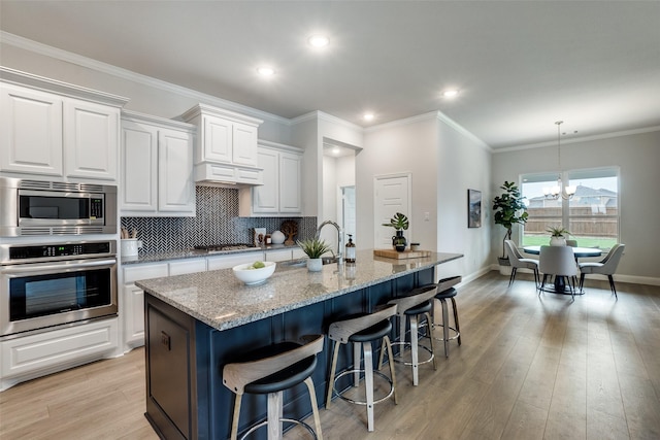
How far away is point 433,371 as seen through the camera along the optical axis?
262 cm

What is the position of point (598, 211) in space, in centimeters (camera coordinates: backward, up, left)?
(-631, 17, -551)

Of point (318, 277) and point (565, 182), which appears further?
point (565, 182)

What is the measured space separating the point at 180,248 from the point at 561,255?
5.52 m

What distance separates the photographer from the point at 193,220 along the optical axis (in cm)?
399

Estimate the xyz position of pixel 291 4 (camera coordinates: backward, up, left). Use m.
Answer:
(-2.37, 1.66, 0.30)

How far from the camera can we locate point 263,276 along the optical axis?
1935mm

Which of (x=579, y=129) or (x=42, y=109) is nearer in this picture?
(x=42, y=109)

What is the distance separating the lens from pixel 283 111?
4.75 meters

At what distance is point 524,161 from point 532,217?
132cm

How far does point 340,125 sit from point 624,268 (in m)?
6.21

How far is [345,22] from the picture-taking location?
8.50ft

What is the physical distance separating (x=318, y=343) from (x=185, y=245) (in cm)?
301

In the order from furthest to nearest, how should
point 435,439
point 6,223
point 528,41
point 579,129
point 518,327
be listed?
point 579,129 → point 518,327 → point 528,41 → point 6,223 → point 435,439

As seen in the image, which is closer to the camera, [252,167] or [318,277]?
[318,277]

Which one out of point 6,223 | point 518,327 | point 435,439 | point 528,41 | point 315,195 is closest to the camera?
point 435,439

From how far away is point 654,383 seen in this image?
2.40 m

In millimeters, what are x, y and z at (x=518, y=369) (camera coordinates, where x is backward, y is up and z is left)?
(-2646, -1286, -1619)

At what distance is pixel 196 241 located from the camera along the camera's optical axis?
4.01 metres

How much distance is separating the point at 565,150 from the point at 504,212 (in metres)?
1.79

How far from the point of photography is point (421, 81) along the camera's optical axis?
3.76m

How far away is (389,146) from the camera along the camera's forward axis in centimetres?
537

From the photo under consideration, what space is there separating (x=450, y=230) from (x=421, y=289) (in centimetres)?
291
